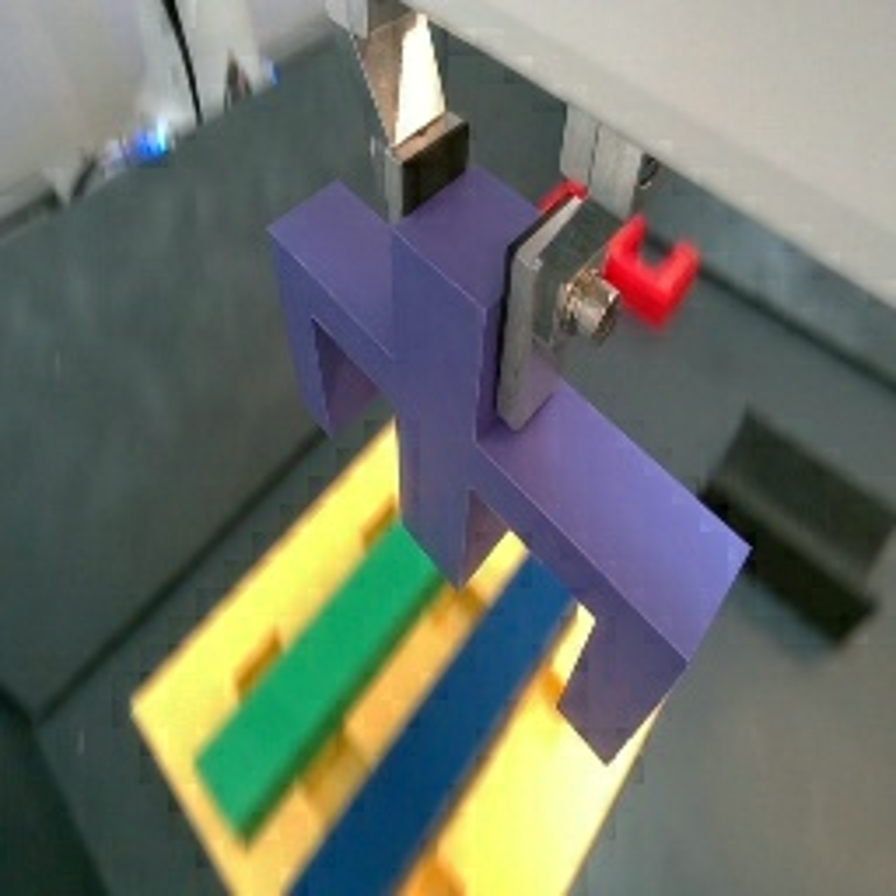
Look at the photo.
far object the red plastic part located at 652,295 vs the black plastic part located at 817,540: the red plastic part
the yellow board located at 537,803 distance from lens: 295 millimetres
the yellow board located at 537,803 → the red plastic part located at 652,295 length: 383 millimetres
